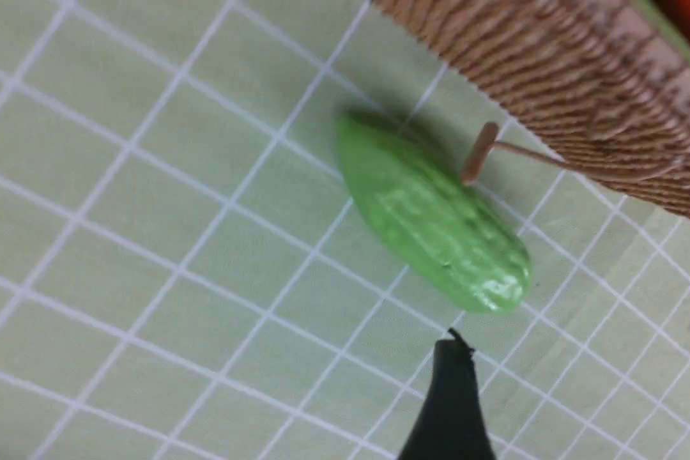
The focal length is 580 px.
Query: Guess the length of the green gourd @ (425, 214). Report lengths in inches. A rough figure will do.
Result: 4 inches
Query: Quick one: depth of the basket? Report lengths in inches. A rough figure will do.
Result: 7 inches
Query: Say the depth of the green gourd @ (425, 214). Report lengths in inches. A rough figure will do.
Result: 9 inches
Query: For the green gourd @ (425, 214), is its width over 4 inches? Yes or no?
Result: no
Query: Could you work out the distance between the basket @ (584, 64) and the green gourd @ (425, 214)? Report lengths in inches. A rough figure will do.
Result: 3 inches
